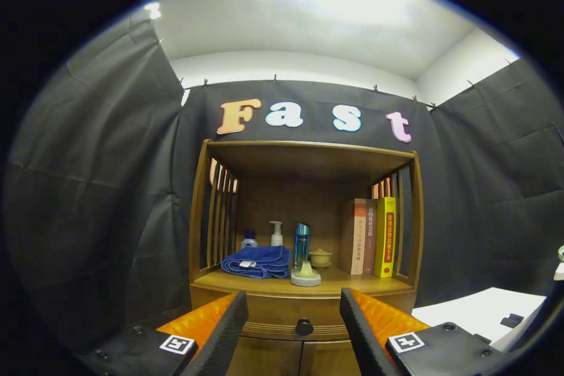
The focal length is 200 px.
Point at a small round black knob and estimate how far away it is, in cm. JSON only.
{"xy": [303, 328], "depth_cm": 37.0}
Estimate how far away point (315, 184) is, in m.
0.857
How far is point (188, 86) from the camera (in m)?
1.502
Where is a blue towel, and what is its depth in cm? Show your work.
Position in the image: (270, 257)
Edge pixels: (221, 263), (288, 261)
Size in the image = √((288 − 221)² + (263 − 261)²) = 67 px
True size ≈ 20.3 cm
Depth = focal length × true size / size in the image = 200 × 20.3 / 67 = 60.6 cm
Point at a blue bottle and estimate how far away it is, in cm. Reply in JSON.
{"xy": [303, 229], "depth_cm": 76.0}
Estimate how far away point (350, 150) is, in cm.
50.0
